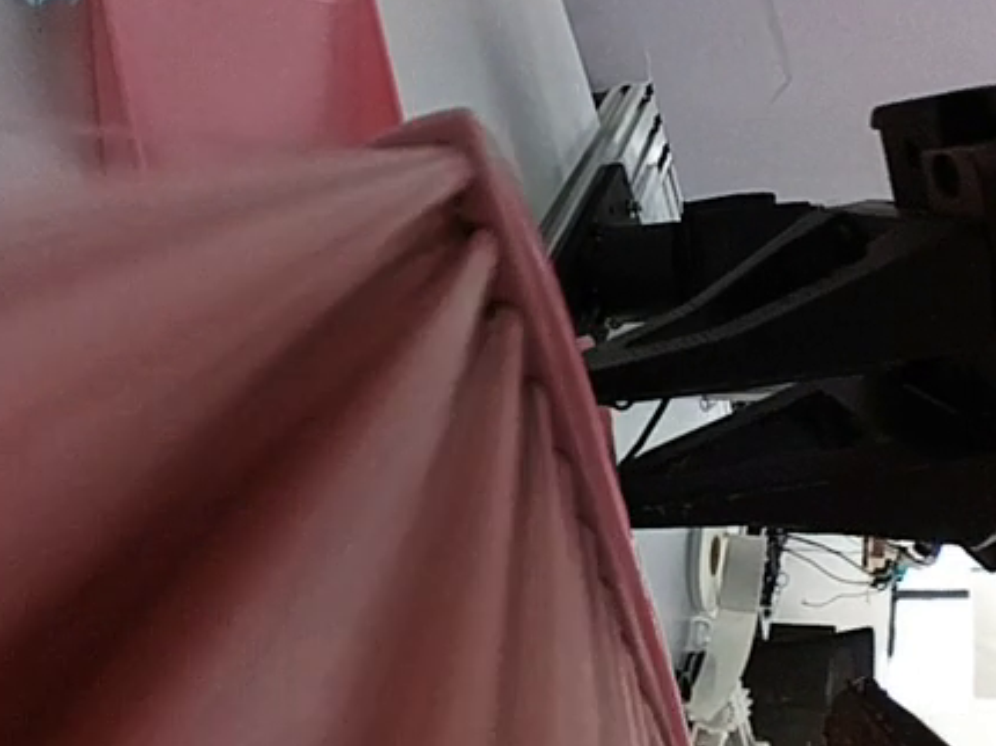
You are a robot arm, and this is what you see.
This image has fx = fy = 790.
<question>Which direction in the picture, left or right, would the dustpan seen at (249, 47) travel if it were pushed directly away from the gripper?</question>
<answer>left</answer>
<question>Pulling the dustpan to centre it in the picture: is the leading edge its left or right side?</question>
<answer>right</answer>
